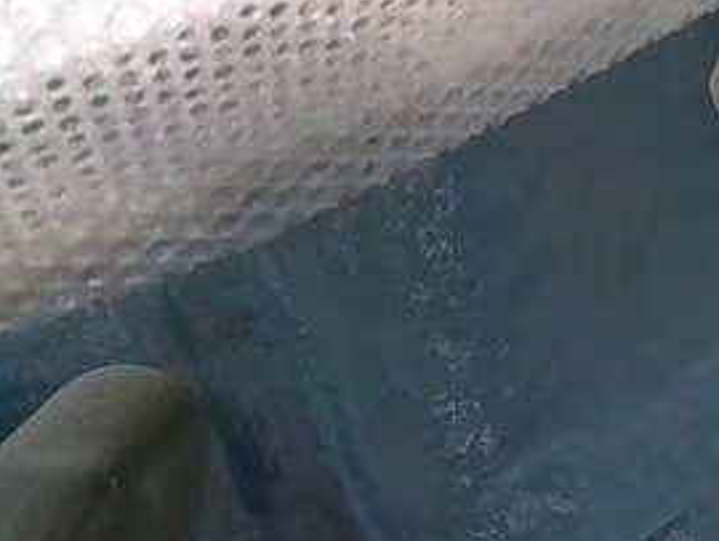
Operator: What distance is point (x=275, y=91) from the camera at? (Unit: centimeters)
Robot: 26.4 centimeters
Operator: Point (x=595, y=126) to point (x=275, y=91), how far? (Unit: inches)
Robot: 5.4 inches
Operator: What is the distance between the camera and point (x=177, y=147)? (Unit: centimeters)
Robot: 26.0 centimeters
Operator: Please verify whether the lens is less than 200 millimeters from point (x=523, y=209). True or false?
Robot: false
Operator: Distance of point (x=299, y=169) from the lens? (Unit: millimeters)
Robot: 287 millimeters
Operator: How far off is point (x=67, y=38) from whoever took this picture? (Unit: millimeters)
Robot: 228 millimeters
